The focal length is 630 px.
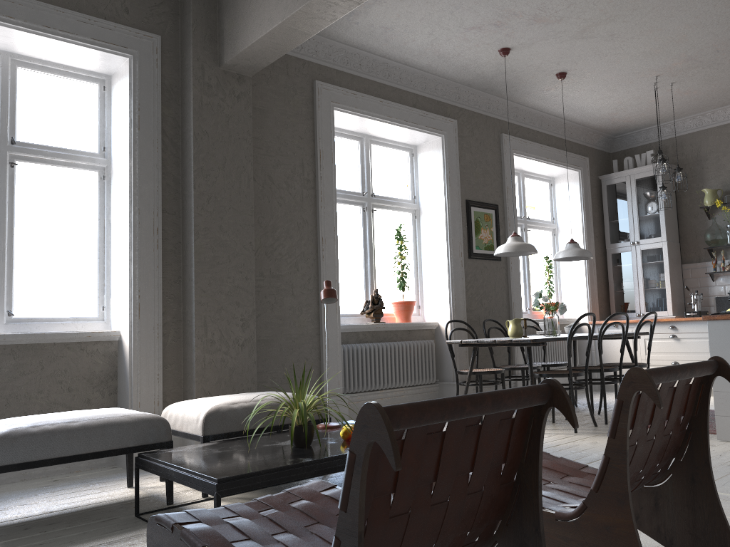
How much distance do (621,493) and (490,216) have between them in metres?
5.34

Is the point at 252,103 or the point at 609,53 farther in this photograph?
the point at 609,53

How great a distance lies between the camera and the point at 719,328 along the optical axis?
4.30 meters

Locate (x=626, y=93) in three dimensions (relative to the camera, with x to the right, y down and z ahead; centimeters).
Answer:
(254, -195, 686)

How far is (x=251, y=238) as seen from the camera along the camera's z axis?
182 inches

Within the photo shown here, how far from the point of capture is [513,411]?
132 centimetres

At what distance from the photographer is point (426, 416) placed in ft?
3.53

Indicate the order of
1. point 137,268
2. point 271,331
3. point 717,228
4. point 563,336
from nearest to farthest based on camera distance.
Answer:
point 137,268
point 271,331
point 563,336
point 717,228

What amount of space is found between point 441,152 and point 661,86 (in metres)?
2.49

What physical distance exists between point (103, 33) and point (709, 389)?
13.7 feet

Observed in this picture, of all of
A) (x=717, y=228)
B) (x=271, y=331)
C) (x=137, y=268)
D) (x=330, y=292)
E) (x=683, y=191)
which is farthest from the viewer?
(x=683, y=191)

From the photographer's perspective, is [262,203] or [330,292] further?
[262,203]

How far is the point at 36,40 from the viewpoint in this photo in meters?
4.03

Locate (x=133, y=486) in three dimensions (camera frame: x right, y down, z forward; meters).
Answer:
(-1.48, 1.22, 3.61)

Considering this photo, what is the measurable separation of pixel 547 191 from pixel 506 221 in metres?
1.66

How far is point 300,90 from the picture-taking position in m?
5.28

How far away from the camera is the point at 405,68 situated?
19.5ft

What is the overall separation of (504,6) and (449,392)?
3485 millimetres

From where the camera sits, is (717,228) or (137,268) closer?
(137,268)

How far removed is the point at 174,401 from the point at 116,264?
103cm

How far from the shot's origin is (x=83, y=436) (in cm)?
292

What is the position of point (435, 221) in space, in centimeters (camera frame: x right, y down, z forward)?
(44, -52, 641)

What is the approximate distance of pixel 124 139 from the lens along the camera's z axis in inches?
171
